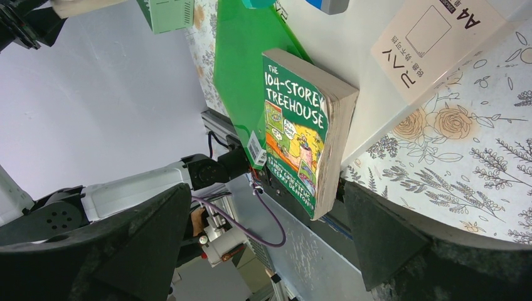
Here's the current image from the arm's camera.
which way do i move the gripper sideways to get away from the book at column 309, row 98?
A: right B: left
B
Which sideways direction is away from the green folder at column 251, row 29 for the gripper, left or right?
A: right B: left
A
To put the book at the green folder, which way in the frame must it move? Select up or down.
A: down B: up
B
